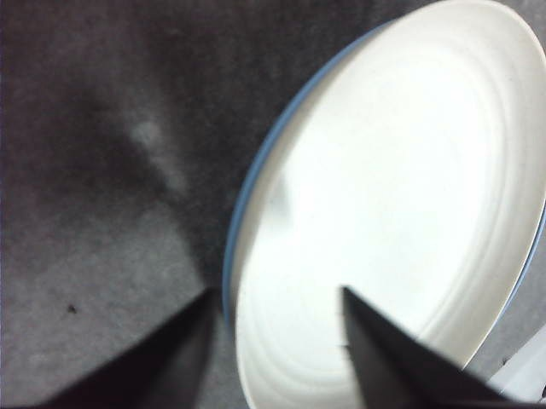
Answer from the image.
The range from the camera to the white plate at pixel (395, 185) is 18.7 cm.
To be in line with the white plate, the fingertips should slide 5.5 cm to the right.
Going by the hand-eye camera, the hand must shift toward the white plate up.
